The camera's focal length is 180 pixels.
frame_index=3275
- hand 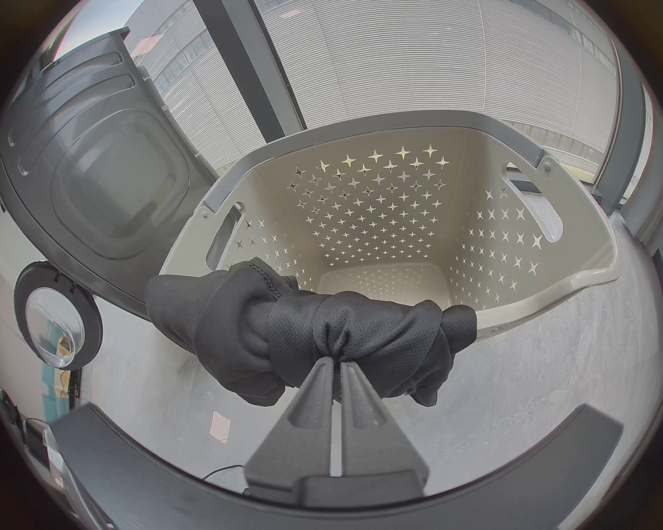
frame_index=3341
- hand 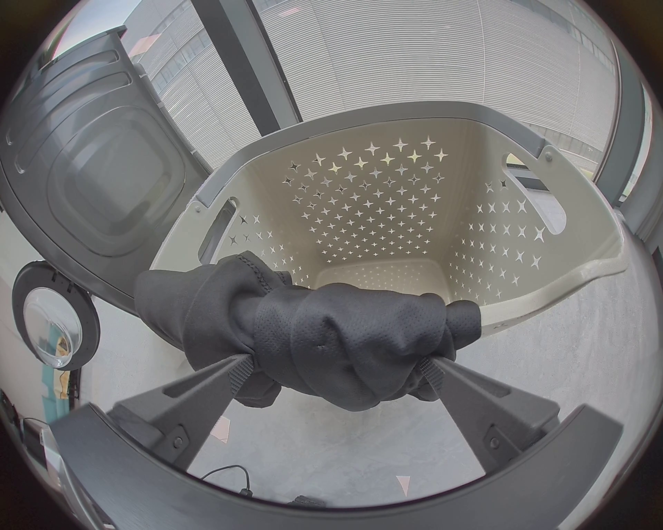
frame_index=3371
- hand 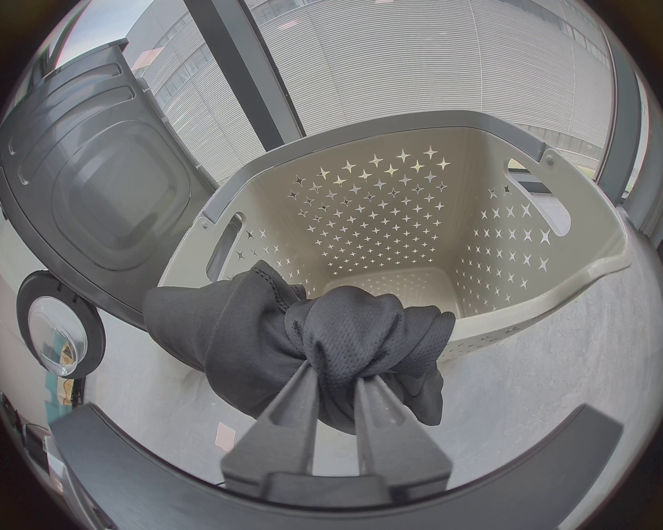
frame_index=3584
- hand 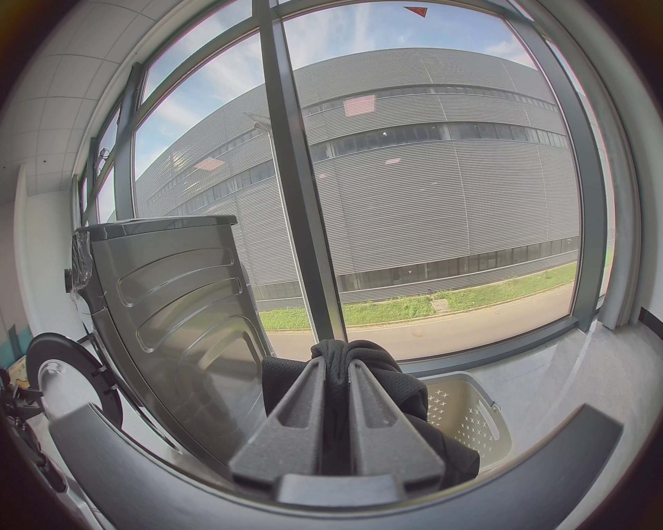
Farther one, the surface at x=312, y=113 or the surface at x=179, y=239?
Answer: the surface at x=312, y=113
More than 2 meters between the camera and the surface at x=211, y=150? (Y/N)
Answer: N
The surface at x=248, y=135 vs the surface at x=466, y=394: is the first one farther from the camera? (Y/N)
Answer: Y
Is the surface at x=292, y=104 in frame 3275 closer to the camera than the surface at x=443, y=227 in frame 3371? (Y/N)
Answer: N
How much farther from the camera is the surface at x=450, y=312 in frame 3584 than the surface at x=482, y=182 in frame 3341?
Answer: 0.497 meters
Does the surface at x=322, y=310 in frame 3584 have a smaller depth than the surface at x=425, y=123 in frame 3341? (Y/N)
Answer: N
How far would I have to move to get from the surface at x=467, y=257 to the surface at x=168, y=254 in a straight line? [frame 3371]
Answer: about 0.597 meters
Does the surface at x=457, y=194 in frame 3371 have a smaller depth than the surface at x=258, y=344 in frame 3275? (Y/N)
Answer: N
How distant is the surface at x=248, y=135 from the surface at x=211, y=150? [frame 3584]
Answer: about 0.247 meters
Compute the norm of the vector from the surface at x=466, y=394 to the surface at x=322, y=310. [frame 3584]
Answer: about 0.509 meters
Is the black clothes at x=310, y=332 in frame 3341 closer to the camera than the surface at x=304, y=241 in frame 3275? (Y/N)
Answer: Y
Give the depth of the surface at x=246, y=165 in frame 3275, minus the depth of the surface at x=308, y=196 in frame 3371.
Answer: -0.055 meters
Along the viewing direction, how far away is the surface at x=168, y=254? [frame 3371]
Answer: about 0.293 meters
